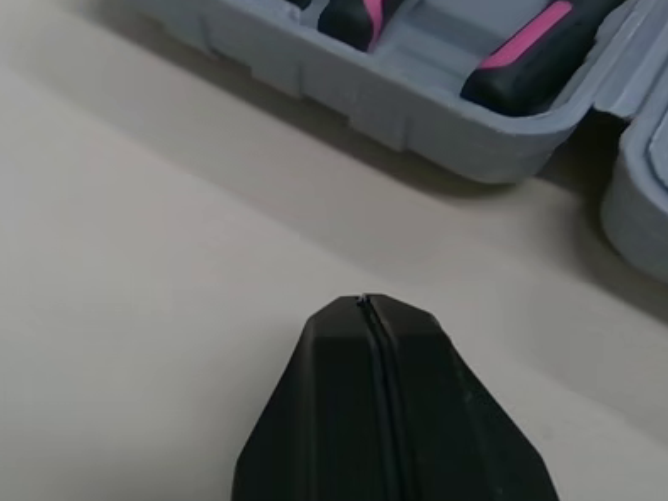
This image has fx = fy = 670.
What's the z-distance of the point at column 352, row 381 from the camera, in centimeters? 7.0 centimetres
In this image, is the point at column 530, row 249 over 30 centimetres away from the camera? no
I'd like to know the distance between the point at column 247, row 153 and the point at column 398, row 217. In centimeters, please. 3.6 centimetres
How far is the point at column 530, row 288 from me, looking through this camera, in centimeters? 12.9 centimetres
Tell me the distance from the viewpoint to the point at column 398, row 217. In centimeters, please. 13.7 centimetres
Tell me the distance between the point at column 501, row 244 and the point at column 352, row 381. In centimeters, please. 7.3 centimetres
